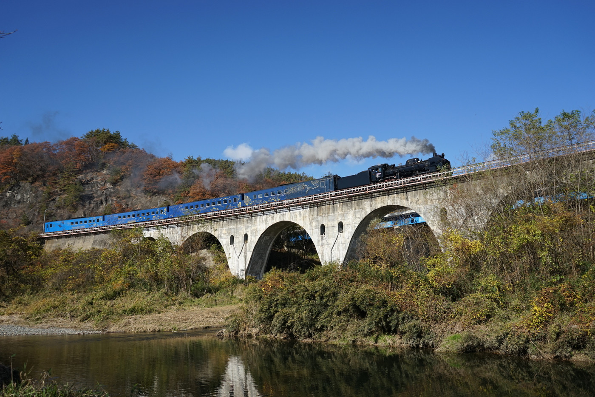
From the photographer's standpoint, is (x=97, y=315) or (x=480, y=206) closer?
(x=480, y=206)

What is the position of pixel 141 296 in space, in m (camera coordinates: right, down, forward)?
(-10.63, 6.72, 30.02)

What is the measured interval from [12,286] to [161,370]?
2603cm

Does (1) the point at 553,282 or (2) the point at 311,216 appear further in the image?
(2) the point at 311,216

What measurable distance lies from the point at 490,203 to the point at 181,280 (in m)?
22.1

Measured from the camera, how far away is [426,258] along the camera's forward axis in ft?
64.6

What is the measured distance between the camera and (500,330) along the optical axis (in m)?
14.4

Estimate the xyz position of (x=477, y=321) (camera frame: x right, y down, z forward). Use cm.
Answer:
(636, 434, 1558)

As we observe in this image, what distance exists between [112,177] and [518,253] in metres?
71.5

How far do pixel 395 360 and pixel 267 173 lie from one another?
195 feet

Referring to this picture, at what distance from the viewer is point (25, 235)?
49812 mm

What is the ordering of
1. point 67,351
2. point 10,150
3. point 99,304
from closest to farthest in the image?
point 67,351, point 99,304, point 10,150

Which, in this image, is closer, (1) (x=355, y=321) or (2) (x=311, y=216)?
(1) (x=355, y=321)

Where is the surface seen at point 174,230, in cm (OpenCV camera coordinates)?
(-1229, 316, 4394)

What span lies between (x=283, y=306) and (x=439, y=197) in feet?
39.6

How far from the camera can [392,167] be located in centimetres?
3178

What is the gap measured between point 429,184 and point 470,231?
9.19m

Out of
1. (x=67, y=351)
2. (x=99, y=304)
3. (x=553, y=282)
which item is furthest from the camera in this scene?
(x=99, y=304)

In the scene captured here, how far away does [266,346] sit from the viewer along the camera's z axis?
18.7 m

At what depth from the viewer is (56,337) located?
22.6m

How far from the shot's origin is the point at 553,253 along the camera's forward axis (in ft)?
52.1

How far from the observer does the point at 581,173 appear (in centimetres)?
1680

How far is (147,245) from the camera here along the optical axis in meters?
37.2
